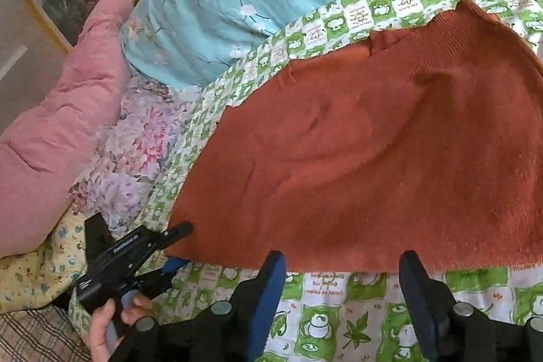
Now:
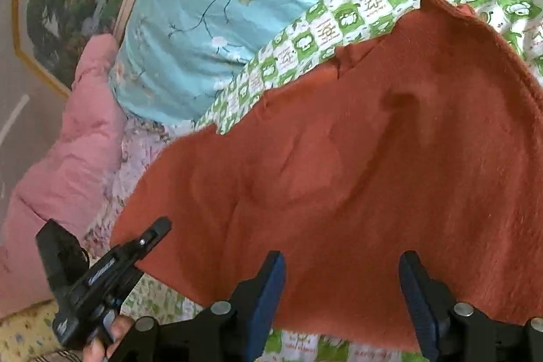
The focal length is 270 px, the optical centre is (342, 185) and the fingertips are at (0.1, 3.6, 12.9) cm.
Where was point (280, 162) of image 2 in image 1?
[306, 123]
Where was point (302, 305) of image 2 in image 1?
[328, 252]
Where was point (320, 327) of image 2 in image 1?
[349, 269]
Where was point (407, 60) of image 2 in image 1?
[439, 48]
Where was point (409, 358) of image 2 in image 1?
[455, 279]
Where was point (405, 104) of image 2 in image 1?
[435, 82]
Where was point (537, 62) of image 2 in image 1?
out of view
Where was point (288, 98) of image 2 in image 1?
[316, 69]
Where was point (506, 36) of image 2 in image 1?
[526, 42]
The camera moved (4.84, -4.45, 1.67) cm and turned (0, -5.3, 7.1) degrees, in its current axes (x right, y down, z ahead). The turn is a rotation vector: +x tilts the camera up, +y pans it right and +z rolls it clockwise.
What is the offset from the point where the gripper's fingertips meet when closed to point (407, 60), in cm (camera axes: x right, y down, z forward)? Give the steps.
Same point in image 1: (439, 48)
Lens distortion: too large to triangulate
Estimated depth ≈ 21.4 cm
Right of the camera ≈ 5.7 cm
Down from the camera ≈ -10.9 cm
From the fingertips = (right, down, depth) - fingertips = (5.7, -10.9, 21.4) - (0.1, 3.6, 12.9) = (5.6, -14.5, 8.5) cm
Between the fingers? no
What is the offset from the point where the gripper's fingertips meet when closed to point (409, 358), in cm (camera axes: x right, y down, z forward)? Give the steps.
Same point in image 1: (455, 279)
Lens distortion: too large to triangulate
Estimated depth ≈ 11.5 cm
Right of the camera ≈ 3.5 cm
Down from the camera ≈ 8.9 cm
From the fingertips = (right, down, depth) - fingertips = (3.5, 8.9, 11.5) - (0.1, 3.6, 12.9) = (3.4, 5.3, -1.4) cm
Between the fingers? no
